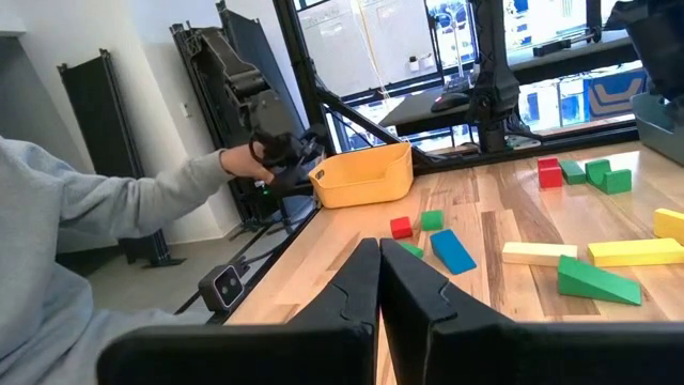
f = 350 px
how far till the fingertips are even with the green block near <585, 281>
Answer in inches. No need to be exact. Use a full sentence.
Depth-wise, along the approach, the green block near <585, 281> lies in front of the fingers by 7 inches.
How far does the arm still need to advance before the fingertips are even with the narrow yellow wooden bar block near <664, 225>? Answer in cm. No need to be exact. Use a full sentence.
In the pointing direction, the distance still to close between the jaws and the narrow yellow wooden bar block near <664, 225> is 23 centimetres.
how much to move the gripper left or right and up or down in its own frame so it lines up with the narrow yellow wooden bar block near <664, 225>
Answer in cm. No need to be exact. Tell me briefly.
The gripper should go 32 centimetres right and 10 centimetres down.
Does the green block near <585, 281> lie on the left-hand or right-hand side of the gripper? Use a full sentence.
Relative to the end effector, the green block near <585, 281> falls on the right.
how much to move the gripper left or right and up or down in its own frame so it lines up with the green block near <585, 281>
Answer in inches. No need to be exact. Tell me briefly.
Move the gripper 8 inches right and 5 inches down.
